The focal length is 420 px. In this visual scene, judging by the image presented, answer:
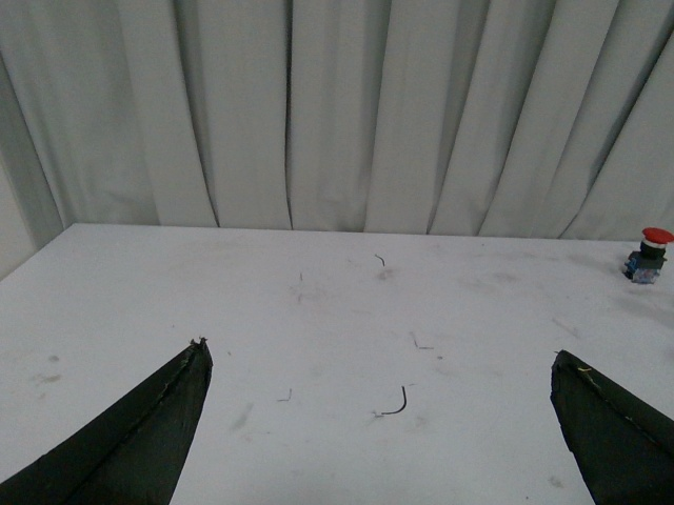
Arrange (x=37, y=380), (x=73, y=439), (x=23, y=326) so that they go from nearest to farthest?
(x=73, y=439) < (x=37, y=380) < (x=23, y=326)

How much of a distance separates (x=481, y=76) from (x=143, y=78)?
44.3cm

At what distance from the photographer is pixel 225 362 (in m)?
0.449

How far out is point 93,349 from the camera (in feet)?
1.508

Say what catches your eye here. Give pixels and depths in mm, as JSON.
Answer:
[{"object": "red button", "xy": [648, 254], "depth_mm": 595}]

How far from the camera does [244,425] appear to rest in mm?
381

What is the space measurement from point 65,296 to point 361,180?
438 mm

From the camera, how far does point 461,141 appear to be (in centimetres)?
60.1

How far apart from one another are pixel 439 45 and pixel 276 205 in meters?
0.327

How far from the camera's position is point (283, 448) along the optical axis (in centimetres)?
36.3

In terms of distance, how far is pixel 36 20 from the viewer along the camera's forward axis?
52.0 cm

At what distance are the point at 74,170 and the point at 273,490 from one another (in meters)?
0.574

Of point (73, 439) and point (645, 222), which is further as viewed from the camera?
point (645, 222)

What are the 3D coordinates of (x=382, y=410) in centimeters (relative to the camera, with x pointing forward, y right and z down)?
(40.2, 4.3, 14.6)

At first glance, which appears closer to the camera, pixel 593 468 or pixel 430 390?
pixel 593 468

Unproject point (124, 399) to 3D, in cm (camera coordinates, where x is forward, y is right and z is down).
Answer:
(7.7, -4.0, 2.6)

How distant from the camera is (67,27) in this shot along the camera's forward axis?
52.6 centimetres

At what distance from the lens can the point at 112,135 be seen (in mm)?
613
